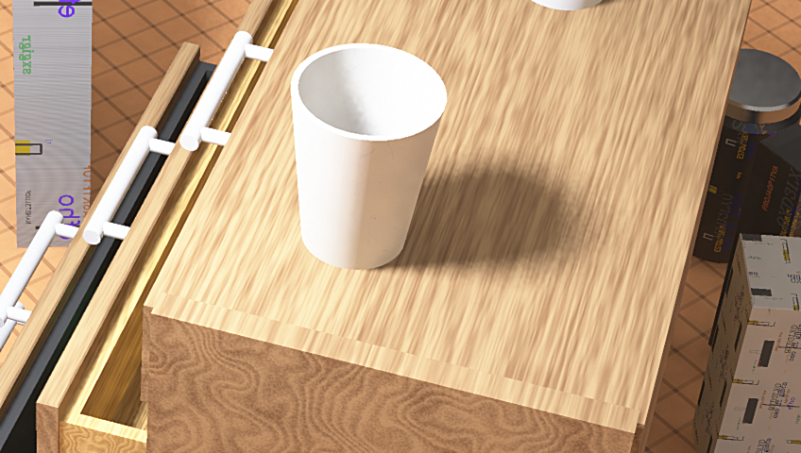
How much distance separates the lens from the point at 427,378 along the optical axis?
1116 mm

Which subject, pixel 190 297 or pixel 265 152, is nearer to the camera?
pixel 190 297

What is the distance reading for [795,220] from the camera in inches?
61.95

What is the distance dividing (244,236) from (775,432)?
0.495 m

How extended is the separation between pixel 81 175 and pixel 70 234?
16.2 centimetres

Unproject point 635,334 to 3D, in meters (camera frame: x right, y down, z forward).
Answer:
(0.114, 0.053, 1.154)

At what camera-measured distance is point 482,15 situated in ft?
4.400

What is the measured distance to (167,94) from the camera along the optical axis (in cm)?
157.1

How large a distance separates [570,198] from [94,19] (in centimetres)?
78.1

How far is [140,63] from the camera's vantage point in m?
1.876

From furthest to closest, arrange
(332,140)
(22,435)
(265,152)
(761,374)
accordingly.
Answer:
1. (761,374)
2. (22,435)
3. (265,152)
4. (332,140)

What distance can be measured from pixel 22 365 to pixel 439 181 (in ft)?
0.975

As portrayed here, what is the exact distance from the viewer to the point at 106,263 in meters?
1.471

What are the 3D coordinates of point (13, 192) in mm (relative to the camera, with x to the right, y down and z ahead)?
(-285, -25, 1745)

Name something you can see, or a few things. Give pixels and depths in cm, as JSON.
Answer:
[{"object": "cup", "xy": [362, 171], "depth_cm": 111.7}]

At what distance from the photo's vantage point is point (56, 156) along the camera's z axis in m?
1.648

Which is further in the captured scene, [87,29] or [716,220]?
[716,220]

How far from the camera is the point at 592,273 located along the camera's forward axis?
1184 millimetres
